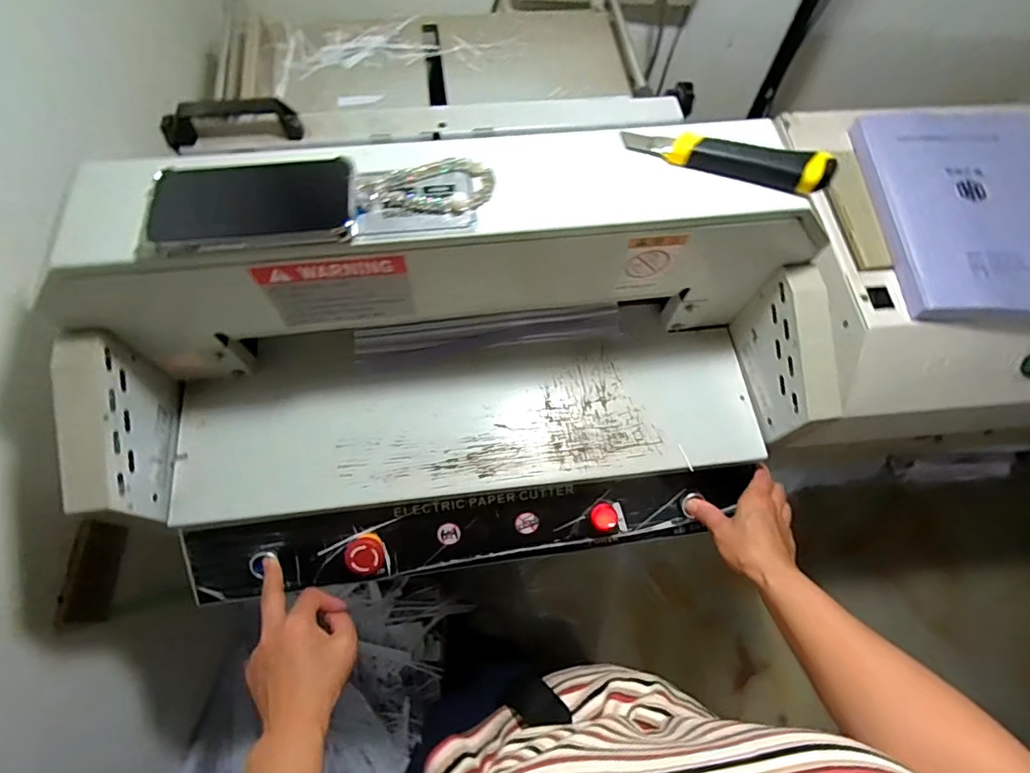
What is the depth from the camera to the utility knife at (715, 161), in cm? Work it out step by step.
Edges: (624, 146), (833, 176)
Actual size parallel to the image plane ≈ 17.5 cm
Size in pixels = √((833 − 624)² + (176 − 146)²) = 211 px
Focal length ≈ 510 px
Depth = focal length × actual size / size in pixels = 510 × 17.5 / 211 = 42.3 cm
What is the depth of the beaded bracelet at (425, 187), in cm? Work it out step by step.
Edges: (355, 187), (494, 187)
Actual size parallel to the image plane ≈ 11.0 cm
Size in pixels = 494 − 355 = 139 px
Depth = focal length × actual size / size in pixels = 510 × 11.0 / 139 = 40.4 cm
